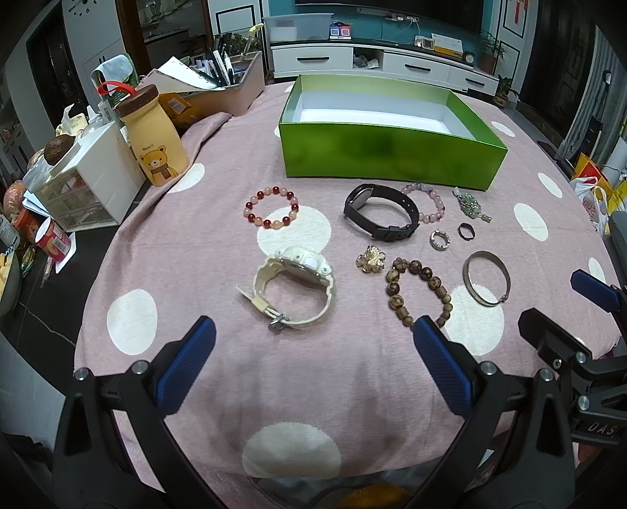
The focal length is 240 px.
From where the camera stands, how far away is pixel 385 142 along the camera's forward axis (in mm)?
229

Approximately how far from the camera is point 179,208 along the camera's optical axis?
0.852 ft

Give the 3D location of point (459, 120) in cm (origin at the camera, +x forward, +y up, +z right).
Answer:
(30.8, 21.6, 24.6)

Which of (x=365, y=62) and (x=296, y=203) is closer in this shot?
(x=296, y=203)

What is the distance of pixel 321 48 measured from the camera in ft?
4.282

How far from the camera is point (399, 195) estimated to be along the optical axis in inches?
9.15

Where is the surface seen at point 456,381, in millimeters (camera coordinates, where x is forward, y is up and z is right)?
(64, -47, 51)

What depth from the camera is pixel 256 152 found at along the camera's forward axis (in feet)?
1.037

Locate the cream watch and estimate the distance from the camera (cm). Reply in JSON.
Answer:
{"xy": [293, 289], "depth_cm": 20.0}

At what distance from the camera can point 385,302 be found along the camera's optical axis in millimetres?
190

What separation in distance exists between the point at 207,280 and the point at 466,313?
0.239 meters

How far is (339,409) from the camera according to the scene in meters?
0.144

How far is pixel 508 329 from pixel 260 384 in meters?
0.228

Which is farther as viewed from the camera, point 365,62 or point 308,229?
point 365,62

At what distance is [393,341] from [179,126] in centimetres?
48.1

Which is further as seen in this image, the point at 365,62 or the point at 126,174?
the point at 365,62

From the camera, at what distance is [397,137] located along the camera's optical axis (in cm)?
22.2

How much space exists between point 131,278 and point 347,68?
193.8 cm
